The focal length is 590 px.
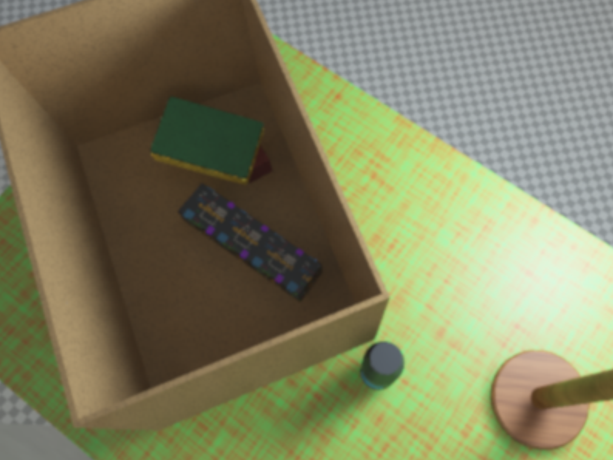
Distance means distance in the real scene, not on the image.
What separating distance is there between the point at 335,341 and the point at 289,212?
0.21 metres

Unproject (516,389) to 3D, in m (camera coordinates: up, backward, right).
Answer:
(-0.178, -0.636, 0.234)

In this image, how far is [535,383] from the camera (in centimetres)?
63.7

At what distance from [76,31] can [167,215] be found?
23.1 cm

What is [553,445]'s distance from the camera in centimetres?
61.5

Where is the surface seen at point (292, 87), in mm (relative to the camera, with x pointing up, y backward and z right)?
(130, -542, -12)

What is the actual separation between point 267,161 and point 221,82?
0.13m

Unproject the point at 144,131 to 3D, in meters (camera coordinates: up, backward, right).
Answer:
(0.127, -0.783, -0.209)

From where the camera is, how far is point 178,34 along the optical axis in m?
0.67

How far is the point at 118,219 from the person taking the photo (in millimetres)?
744

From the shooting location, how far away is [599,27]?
5.858 ft

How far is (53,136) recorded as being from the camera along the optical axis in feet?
2.27

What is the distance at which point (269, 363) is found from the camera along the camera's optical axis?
0.54 m

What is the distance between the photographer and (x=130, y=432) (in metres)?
0.66

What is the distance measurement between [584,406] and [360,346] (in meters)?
0.26

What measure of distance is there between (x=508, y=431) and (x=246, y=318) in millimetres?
320

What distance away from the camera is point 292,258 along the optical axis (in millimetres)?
678
